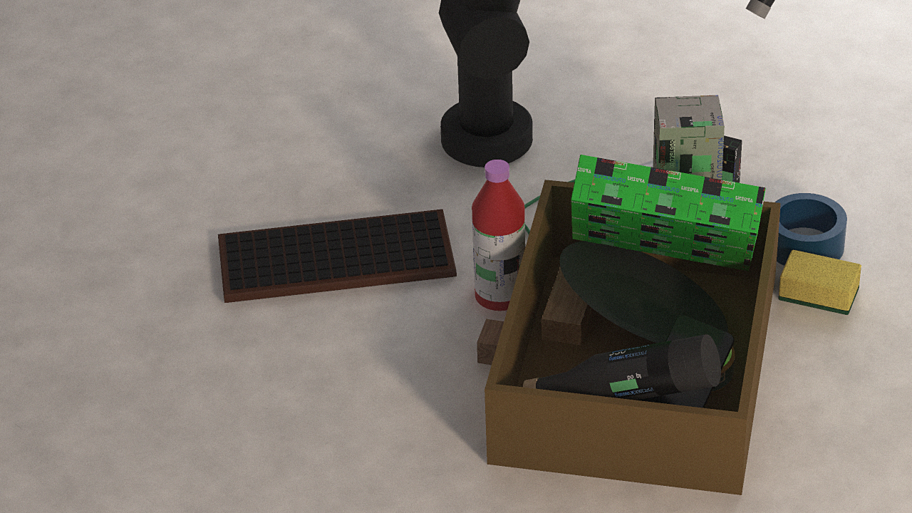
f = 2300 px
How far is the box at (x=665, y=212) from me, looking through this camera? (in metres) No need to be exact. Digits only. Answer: 2.7
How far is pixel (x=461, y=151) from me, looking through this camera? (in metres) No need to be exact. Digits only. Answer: 3.2
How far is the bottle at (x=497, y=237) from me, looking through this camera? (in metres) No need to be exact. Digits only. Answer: 2.9
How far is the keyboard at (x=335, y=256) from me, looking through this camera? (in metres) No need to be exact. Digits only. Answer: 3.0
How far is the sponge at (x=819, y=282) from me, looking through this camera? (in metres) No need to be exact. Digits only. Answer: 2.9
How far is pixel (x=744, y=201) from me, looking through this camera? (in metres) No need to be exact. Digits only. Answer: 2.7
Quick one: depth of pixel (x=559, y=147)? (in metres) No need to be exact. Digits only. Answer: 3.2
